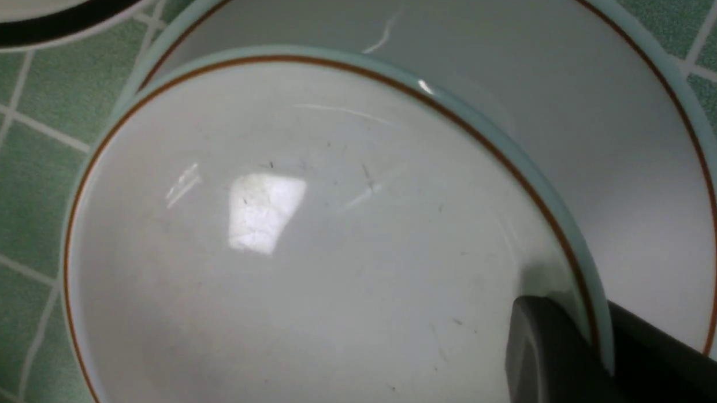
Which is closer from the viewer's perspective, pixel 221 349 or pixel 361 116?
pixel 361 116

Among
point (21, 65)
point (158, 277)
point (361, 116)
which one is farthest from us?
point (21, 65)

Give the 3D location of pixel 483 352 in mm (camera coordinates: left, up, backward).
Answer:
(-29, -35, -120)

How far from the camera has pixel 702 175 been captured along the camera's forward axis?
5.99 inches

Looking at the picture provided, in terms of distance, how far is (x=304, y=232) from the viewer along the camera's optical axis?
0.120 m

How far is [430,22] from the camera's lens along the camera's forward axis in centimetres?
15.8

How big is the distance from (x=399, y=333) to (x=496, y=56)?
3.44 inches

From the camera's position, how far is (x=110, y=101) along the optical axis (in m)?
0.170

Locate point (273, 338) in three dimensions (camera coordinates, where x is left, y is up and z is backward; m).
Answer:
(0.021, -0.034, -0.129)

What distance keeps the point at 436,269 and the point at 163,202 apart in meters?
0.064

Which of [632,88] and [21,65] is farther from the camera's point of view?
[21,65]

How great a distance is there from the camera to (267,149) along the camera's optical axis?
0.111 meters

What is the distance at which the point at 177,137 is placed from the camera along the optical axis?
110mm

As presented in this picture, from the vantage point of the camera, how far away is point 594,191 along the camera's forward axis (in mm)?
158

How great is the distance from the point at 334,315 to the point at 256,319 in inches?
0.78

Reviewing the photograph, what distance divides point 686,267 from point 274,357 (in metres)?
0.122

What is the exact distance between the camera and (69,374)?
177 millimetres

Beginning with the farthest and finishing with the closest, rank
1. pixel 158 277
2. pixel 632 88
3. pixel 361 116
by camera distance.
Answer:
pixel 632 88 > pixel 158 277 > pixel 361 116

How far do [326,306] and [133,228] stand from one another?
0.162ft

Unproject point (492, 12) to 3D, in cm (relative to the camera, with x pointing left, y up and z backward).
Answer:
(-3.9, 5.5, -15.4)

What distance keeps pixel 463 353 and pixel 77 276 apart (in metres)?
0.093

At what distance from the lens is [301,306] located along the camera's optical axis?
4.95 inches

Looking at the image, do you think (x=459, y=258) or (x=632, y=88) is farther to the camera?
(x=632, y=88)
